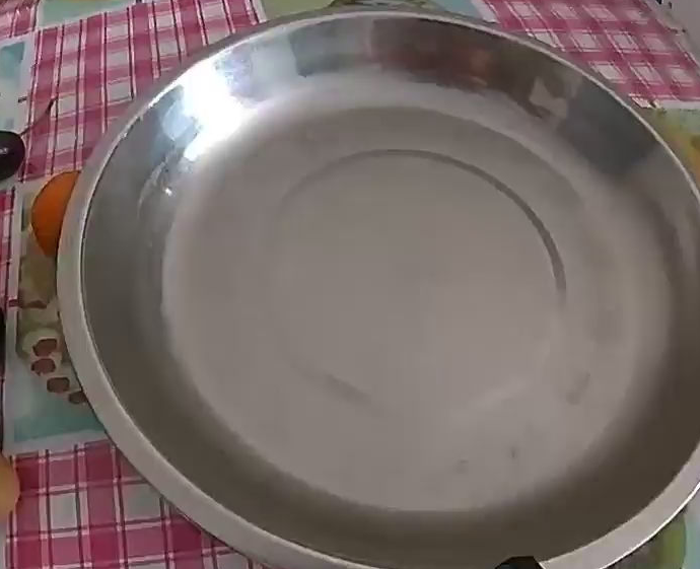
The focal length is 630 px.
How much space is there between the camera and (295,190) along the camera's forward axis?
0.805ft

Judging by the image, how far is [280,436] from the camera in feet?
0.63

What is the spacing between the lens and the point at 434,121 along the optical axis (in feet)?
0.88

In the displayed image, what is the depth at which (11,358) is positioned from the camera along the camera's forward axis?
203 mm

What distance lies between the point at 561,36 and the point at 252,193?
0.20 meters

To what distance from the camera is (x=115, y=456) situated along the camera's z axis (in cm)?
18.6

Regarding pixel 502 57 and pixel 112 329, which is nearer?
pixel 112 329

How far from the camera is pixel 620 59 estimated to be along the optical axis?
31.0 centimetres

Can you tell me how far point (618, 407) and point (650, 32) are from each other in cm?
25.1

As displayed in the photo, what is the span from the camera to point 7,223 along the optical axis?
0.24m

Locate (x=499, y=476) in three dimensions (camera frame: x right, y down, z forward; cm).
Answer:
(5.0, 5.9, 18.9)

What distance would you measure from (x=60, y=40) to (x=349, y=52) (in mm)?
167

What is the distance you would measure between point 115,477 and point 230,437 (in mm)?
40

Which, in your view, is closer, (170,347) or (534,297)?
(170,347)

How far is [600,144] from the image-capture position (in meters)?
0.25

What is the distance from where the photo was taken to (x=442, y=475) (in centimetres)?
18.8

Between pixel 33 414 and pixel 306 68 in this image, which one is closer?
pixel 33 414

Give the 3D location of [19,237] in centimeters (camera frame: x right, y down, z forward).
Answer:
(-13.5, -2.3, 23.3)

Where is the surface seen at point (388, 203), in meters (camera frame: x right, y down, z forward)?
(0.015, -0.032, 0.245)

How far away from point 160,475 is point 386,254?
11.9 cm

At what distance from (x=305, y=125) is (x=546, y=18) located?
0.17 meters

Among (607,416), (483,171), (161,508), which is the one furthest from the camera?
(483,171)

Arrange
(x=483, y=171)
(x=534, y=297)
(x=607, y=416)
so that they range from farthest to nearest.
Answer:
(x=483, y=171) → (x=534, y=297) → (x=607, y=416)
